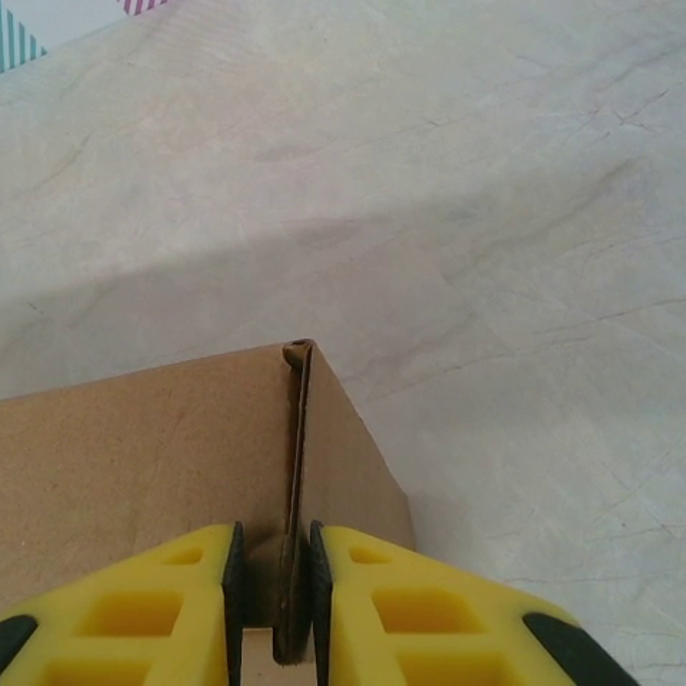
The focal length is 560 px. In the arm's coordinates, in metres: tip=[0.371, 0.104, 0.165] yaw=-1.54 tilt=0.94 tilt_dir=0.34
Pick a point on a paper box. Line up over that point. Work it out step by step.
Paper box: at (296, 458)
Where the gripper would land: (278, 556)
Offset right in the image ≈ 0.004 m
Offset up in the image ≈ 0.016 m
Image right, in the arm's axes = (cos(yaw), sin(yaw)) = (cos(-1.54), sin(-1.54)) = (0.031, -1.000)
Image up, in the arm's axes = (-sin(yaw), cos(yaw)) = (1.000, 0.031)
Move = offset right · image right + offset up · image up = 0.004 · (0.031, -1.000) + 0.016 · (1.000, 0.031) = (0.016, -0.004) m
Target = tip + move = (0.371, 0.104) + (0.016, -0.004) = (0.387, 0.100) m
Length of the move = √(0.016² + (-0.004)²) = 0.016 m
Already lined up (within 0.02 m)? 0.016 < 0.02, so yes
